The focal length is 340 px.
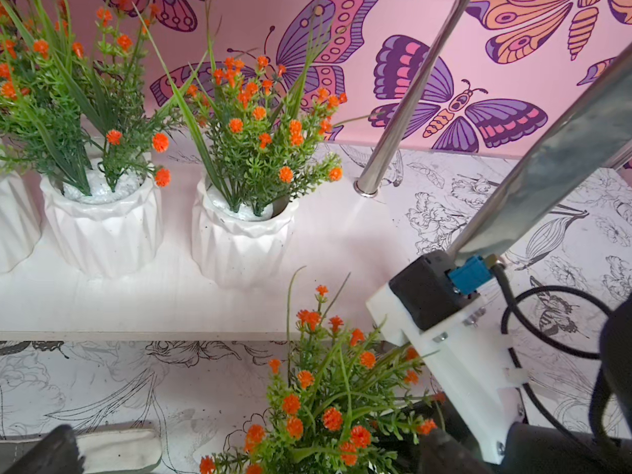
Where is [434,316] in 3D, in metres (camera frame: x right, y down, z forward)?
(0.058, 0.038, 0.189)

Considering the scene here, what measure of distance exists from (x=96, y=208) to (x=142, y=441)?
178 millimetres

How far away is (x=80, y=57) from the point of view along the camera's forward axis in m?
0.193

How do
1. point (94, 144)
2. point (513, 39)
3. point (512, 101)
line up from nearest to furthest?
point (94, 144)
point (513, 39)
point (512, 101)

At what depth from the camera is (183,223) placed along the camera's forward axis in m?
0.330

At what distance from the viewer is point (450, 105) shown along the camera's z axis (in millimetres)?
647

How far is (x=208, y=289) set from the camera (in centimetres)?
29.6

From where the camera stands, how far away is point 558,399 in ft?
1.403

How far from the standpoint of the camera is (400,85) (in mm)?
592

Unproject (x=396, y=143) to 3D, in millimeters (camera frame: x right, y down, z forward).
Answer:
(79, -92, 390)

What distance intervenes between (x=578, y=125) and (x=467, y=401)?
15.0 centimetres

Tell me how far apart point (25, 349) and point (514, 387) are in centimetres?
37.1

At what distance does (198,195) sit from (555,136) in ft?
0.752

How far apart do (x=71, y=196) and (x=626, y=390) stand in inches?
11.84

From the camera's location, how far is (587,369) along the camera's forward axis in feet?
1.540

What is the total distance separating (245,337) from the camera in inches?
11.36

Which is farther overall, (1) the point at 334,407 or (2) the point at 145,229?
(2) the point at 145,229

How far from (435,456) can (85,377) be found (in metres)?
0.305

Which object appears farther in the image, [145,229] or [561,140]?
[145,229]

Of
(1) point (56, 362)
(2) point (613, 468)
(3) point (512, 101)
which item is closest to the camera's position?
(2) point (613, 468)

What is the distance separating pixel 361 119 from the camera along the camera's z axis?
619mm

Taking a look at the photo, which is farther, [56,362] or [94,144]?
[56,362]

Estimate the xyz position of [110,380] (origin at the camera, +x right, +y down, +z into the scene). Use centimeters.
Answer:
(-18.8, 12.3, 27.9)
